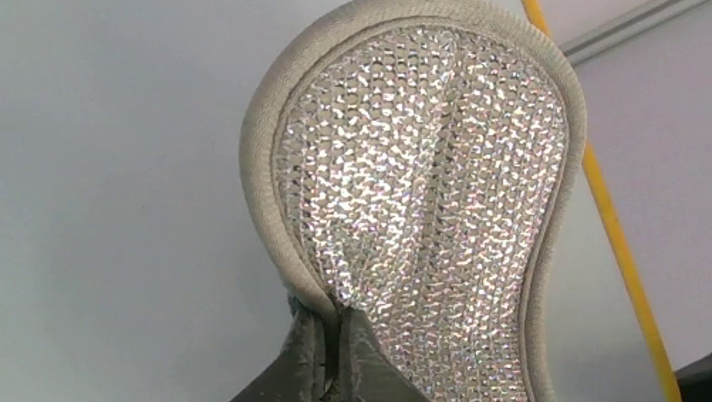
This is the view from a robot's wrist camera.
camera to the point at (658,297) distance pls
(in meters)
0.80 m.
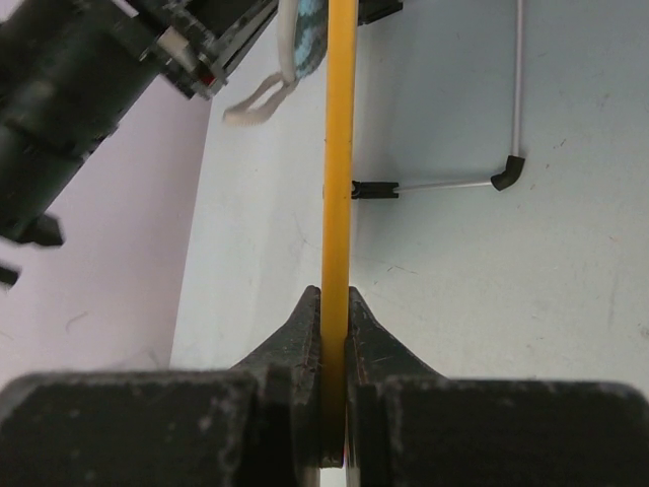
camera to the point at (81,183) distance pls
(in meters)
0.60 m.
